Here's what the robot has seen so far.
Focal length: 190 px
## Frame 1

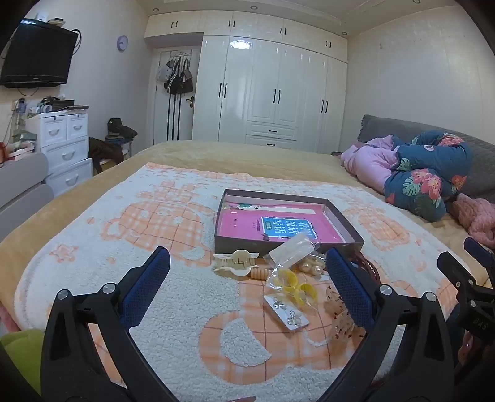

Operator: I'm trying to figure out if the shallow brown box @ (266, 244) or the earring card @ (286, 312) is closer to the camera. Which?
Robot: That would be the earring card.
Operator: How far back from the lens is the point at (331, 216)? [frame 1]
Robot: It's 19.3 in away.
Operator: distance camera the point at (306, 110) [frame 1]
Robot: 102.9 in or so.
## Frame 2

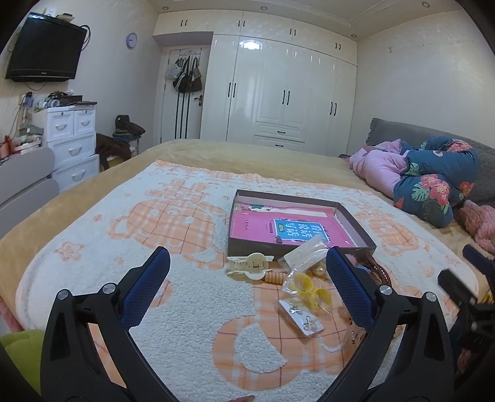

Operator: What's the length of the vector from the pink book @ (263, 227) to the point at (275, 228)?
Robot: Roughly 1.1 in in a straight line.
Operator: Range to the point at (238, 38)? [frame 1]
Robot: The camera is 82.7 in from the point at (238, 38).
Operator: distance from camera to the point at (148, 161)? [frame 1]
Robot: 33.5 in or so.
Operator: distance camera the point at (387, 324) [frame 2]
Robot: 1.7 in or so.
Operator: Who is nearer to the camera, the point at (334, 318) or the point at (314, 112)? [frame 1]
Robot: I'd say the point at (334, 318).
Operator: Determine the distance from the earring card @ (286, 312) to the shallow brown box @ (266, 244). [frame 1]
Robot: ~5.1 in
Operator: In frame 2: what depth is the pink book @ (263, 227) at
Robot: I'd say 16.4 in.
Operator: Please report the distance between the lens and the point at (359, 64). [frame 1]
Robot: That's 79.2 in.
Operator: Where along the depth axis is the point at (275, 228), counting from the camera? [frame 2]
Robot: Estimated at 16.3 in.
